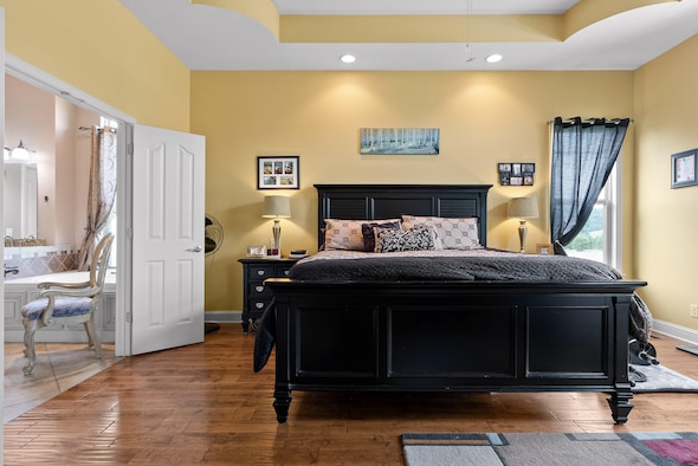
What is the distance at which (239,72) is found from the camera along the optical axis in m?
4.73

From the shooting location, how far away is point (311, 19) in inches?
159

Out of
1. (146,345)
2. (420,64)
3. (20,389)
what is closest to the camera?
(20,389)

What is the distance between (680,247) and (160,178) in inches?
207

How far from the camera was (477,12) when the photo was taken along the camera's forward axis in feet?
13.0

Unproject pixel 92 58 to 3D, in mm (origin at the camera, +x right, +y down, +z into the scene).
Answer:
(-1973, -1344, 3045)

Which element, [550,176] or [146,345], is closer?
[146,345]

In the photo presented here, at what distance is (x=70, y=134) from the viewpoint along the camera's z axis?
4948 millimetres

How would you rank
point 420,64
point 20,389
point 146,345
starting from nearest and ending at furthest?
point 20,389 < point 146,345 < point 420,64

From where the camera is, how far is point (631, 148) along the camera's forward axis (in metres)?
4.65

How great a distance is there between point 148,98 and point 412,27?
2.74 meters

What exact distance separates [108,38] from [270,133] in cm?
187

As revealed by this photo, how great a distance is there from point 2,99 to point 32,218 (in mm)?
3870

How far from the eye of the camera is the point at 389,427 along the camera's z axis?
7.17 feet

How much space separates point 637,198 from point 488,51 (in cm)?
250

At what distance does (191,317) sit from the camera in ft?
12.8

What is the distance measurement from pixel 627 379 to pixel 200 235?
3642 millimetres

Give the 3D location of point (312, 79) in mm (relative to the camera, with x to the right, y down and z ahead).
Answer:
(-431, -1836, 4702)

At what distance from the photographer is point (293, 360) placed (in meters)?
2.22

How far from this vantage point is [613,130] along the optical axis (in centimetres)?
457

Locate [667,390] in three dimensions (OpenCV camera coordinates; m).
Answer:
(2.16, 1.07, 2.62)

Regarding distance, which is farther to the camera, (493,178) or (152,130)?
(493,178)

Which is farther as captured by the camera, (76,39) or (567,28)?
(567,28)
